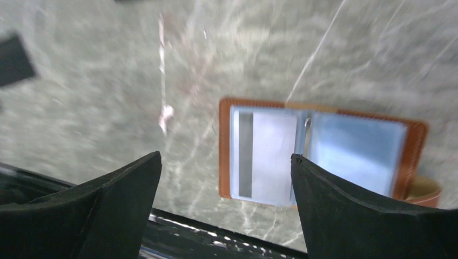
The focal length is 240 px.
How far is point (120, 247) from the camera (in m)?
0.097
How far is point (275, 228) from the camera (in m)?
0.246
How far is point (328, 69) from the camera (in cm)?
18.3
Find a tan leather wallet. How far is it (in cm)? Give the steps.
Position in the image: (364, 145)
Edges: (219, 149), (417, 163)
Size in pixels = √((417 − 219)² + (163 − 149)²) = 198 px
Actual size ≈ 16.7 cm
Depth = focal length × actual size ÷ size in pixels = 240 × 16.7 ÷ 198 = 20.2 cm
